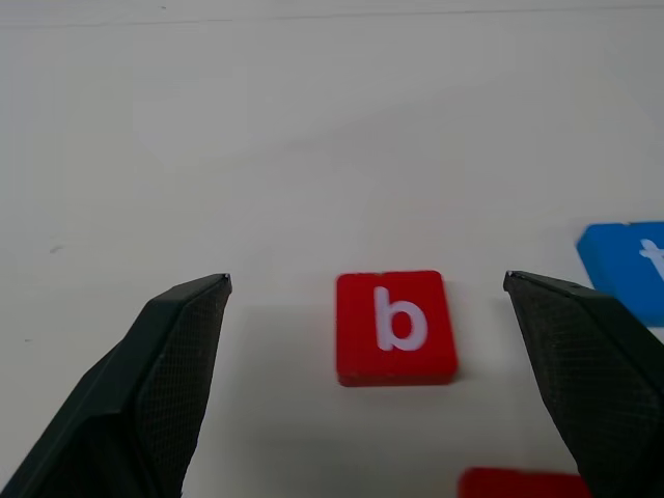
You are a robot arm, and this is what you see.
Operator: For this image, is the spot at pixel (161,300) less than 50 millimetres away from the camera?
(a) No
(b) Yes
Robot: a
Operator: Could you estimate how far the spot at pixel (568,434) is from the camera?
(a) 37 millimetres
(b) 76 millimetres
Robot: b
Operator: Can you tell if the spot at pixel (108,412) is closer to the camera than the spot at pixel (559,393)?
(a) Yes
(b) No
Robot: a
